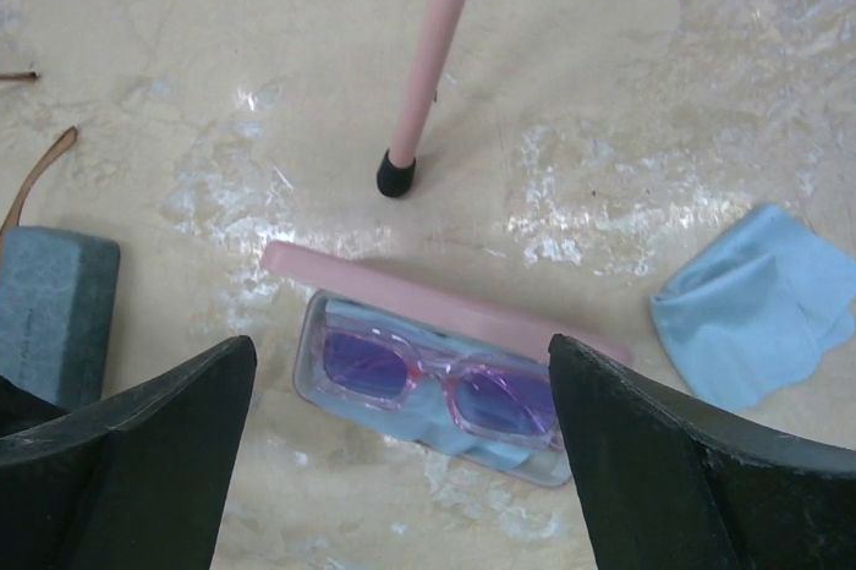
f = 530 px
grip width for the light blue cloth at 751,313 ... 8.9 cm
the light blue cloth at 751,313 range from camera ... 24.5 cm
